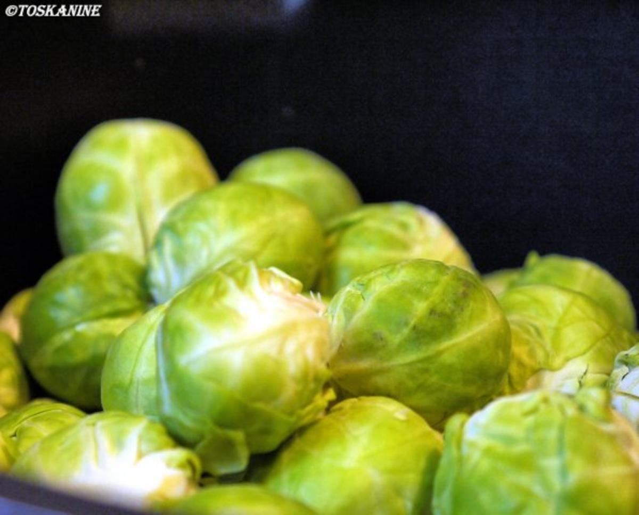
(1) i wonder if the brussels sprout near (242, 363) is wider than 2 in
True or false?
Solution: false
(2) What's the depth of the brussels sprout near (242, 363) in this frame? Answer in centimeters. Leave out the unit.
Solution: 22.1
